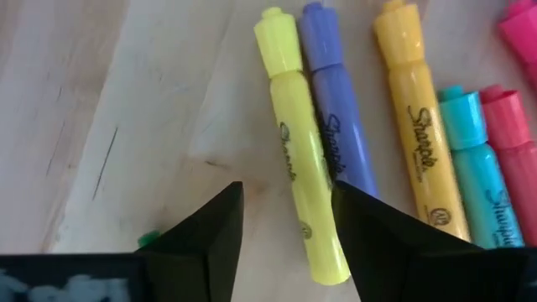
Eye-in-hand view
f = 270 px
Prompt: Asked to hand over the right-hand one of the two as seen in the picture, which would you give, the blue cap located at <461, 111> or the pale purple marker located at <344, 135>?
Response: The blue cap.

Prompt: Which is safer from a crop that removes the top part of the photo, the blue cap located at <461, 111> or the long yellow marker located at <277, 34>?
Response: The blue cap.

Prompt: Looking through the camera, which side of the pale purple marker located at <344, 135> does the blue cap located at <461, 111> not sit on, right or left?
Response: Left.

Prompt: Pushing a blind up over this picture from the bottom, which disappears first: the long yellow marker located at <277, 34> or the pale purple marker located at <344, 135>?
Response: The pale purple marker.

